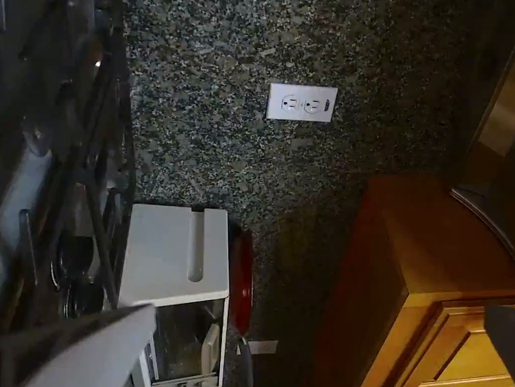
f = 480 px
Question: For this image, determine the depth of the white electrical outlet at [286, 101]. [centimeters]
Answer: 80.1 cm

